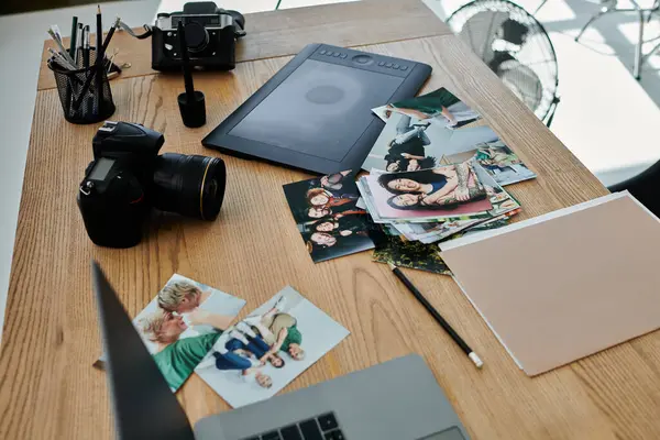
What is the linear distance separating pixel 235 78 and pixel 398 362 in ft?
2.55

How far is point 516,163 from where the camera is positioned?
1027mm

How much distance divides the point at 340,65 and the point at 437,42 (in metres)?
0.27

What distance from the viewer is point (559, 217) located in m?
0.92

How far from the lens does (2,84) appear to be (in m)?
2.40

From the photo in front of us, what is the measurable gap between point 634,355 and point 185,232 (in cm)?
64

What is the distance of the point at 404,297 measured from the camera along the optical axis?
81 cm

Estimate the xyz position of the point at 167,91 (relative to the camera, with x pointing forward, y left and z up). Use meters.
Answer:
(1.24, 0.34, 0.27)

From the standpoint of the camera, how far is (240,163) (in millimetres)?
1050

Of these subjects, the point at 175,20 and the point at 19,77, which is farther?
the point at 19,77

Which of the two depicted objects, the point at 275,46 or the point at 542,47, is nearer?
the point at 275,46

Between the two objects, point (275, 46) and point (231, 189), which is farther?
point (275, 46)

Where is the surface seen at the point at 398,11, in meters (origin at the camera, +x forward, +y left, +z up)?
(1.50, -0.17, 0.53)

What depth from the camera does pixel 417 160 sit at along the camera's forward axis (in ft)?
3.39

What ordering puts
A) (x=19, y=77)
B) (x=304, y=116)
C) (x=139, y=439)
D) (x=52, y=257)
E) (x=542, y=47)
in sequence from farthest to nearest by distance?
1. (x=19, y=77)
2. (x=542, y=47)
3. (x=304, y=116)
4. (x=52, y=257)
5. (x=139, y=439)

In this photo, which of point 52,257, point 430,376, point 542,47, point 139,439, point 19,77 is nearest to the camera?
point 139,439

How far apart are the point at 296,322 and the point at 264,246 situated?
0.16 meters

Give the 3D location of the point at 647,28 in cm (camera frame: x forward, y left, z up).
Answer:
(292, -156, 94)

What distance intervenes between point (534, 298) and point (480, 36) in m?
1.12

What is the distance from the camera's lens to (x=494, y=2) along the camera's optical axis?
169 centimetres

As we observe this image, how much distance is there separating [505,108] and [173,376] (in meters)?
0.81

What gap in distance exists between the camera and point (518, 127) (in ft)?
3.66

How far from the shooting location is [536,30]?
166 centimetres
